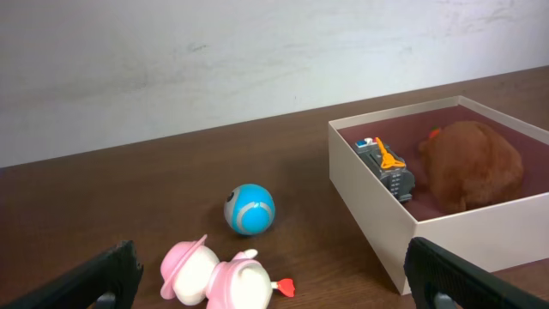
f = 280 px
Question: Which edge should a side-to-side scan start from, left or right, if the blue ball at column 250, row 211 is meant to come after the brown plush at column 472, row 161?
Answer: Right

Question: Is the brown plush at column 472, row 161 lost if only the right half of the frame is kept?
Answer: No

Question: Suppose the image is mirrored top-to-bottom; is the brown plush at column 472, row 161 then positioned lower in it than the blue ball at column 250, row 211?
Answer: Yes

